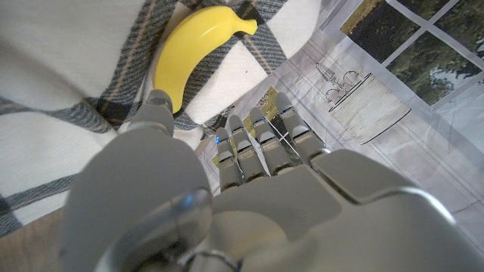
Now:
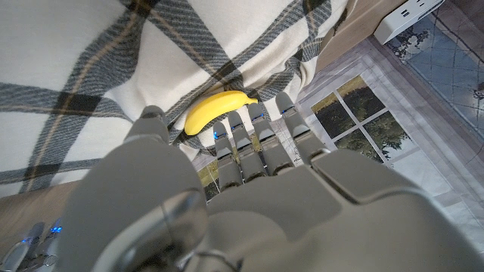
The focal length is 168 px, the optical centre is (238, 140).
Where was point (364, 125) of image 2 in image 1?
[436, 23]
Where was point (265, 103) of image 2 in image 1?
[270, 24]
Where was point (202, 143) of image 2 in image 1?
[194, 121]
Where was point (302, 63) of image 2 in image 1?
out of view
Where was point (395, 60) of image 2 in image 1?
out of view
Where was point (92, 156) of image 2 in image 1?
[48, 178]
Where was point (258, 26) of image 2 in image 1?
out of view
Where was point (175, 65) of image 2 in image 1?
out of view
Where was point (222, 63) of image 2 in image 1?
out of view
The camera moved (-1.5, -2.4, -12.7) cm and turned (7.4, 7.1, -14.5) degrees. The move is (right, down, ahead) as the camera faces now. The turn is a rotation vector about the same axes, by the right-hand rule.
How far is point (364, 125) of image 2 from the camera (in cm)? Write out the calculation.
Match in image 1: (436, 23)
Lens distortion: small, but non-square pixels can throw off triangulation
Estimated depth ~ 51.3 cm
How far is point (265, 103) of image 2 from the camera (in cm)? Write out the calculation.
Match in image 1: (270, 24)
Lens distortion: small, but non-square pixels can throw off triangulation
Estimated depth ~ 36.4 cm
